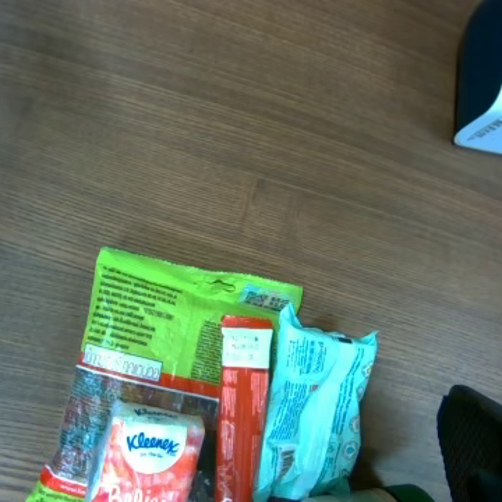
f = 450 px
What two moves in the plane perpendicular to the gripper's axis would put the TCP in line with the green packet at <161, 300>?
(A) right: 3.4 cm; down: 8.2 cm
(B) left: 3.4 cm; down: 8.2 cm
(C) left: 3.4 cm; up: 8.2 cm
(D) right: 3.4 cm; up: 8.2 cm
(B)
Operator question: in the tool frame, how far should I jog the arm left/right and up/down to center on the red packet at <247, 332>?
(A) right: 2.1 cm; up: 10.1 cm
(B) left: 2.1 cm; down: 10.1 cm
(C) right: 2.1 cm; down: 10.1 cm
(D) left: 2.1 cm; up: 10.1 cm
(C)
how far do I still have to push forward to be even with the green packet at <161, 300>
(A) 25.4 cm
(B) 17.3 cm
(B)
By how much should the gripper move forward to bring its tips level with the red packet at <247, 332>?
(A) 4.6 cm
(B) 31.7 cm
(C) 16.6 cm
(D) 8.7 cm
(C)
